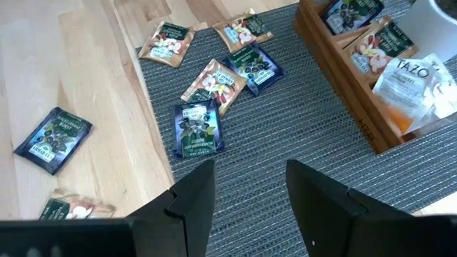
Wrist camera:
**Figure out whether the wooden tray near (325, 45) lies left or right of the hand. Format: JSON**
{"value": "right"}

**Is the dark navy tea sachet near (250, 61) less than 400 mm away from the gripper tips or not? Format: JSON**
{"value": true}

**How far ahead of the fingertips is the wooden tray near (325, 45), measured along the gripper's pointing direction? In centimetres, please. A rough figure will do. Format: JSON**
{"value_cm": 25}

